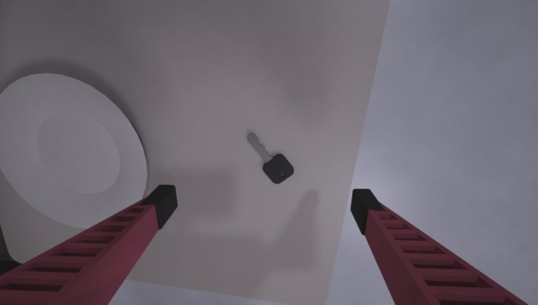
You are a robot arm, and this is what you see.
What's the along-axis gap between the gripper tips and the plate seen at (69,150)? About 75 mm, forward only.
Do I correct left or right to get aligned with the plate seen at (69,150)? Left for the plate seen at (69,150).
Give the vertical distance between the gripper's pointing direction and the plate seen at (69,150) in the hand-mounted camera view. Target offset 2 mm up.
